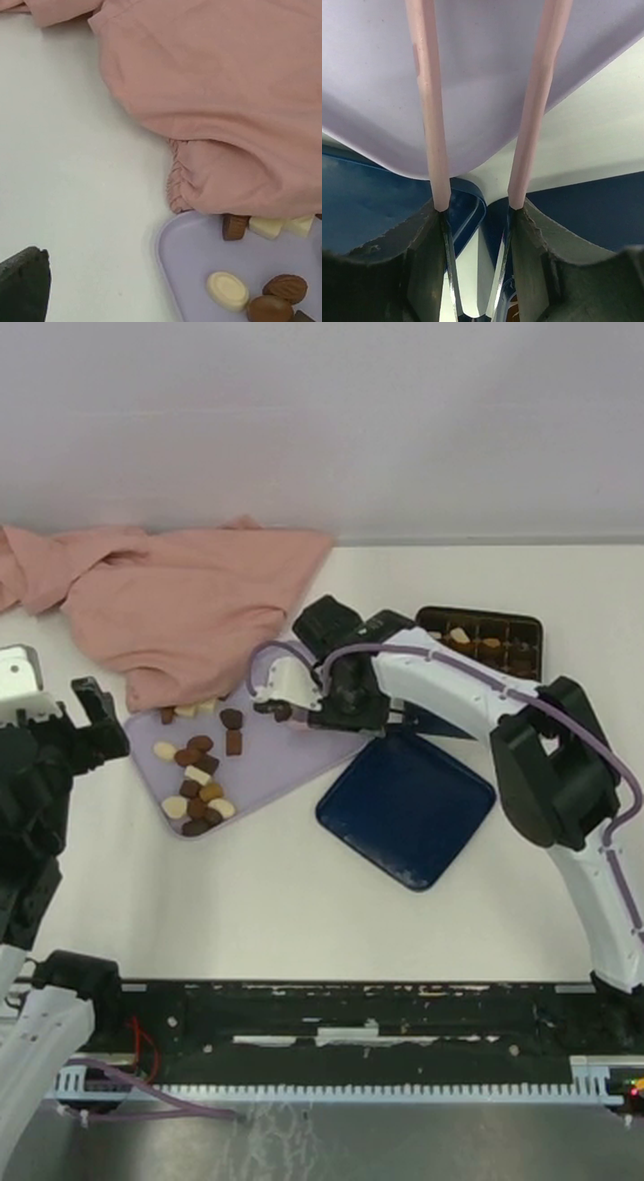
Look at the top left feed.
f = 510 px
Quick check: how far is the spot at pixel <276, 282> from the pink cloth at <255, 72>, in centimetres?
19.8 cm
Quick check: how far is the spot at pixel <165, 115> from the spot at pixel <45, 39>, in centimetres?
19.4 cm
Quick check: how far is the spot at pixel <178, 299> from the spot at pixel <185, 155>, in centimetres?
12.0 cm
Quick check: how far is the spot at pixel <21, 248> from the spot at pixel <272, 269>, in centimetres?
21.1 cm
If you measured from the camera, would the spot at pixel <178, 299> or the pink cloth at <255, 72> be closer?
the spot at pixel <178, 299>
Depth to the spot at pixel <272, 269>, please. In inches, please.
16.5 in
